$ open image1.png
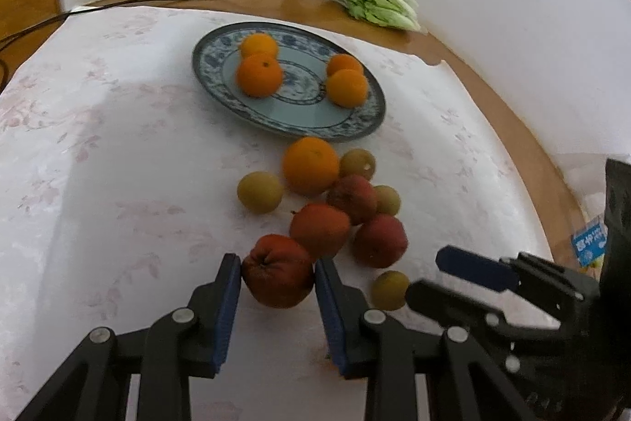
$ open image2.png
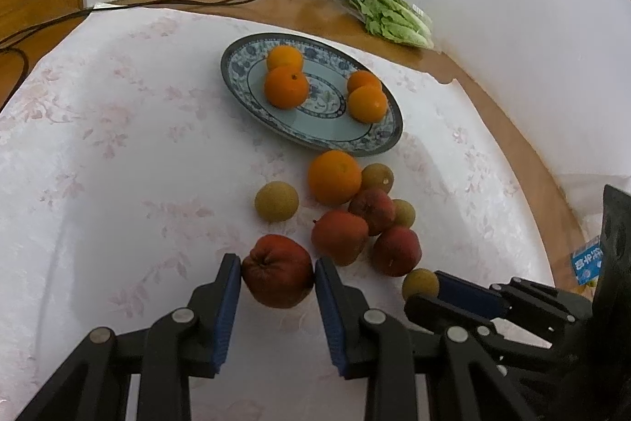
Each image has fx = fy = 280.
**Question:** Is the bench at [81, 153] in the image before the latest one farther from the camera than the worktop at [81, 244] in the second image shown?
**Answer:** Yes

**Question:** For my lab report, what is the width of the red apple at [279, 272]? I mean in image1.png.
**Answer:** Approx. 3.1 centimeters

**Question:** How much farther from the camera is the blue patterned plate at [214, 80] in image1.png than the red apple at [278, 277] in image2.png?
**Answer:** 9.8 centimeters

